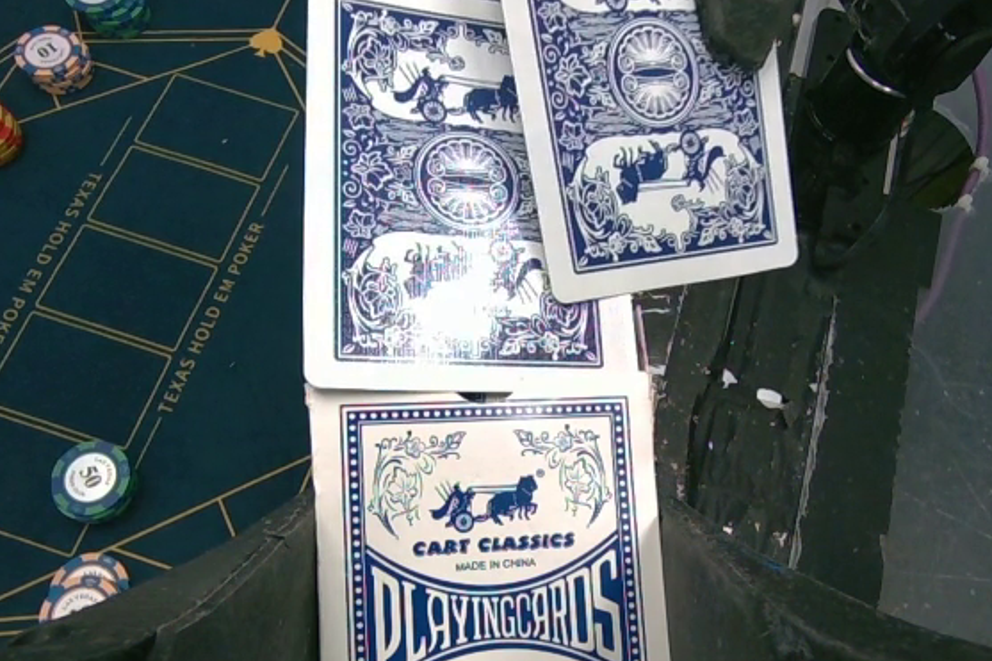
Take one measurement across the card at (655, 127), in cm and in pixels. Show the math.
Physical size ≈ 5.5 cm
Opposite edges: (529, 147), (781, 108)
Size in pixels = √((781 - 529)² + (147 - 108)²) = 255 px
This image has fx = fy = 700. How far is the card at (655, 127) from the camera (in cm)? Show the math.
Depth = focal length · physical size / size in pixels = 700 · 5.5 / 255 = 15.1 cm
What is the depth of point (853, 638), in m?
0.073
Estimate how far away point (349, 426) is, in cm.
12.6
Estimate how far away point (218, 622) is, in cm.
8.1
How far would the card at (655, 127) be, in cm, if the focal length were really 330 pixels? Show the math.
Depth = focal length · physical size / size in pixels = 330 · 5.5 / 255 = 7.1 cm
